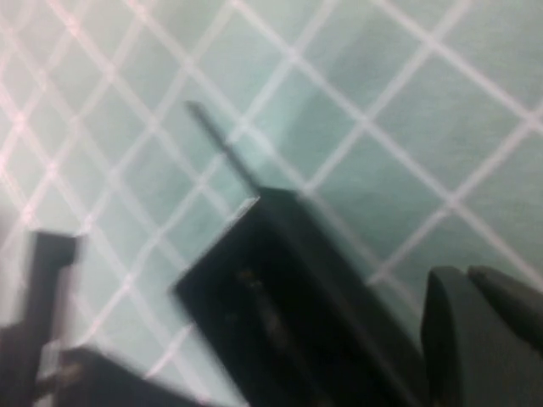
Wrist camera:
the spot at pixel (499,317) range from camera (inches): 4
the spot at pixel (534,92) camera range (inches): 7
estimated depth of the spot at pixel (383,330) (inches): 8
